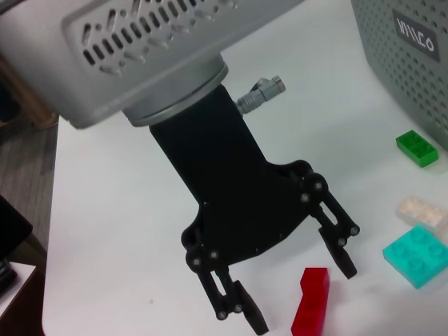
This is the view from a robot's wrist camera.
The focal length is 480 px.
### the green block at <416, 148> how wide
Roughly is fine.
2 cm

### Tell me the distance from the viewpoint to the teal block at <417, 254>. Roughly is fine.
31 cm

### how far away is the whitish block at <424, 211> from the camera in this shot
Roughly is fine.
33 cm

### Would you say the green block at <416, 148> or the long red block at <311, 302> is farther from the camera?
The green block

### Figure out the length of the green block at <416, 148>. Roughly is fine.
3 cm

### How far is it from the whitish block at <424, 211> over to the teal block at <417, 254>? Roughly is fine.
3 cm

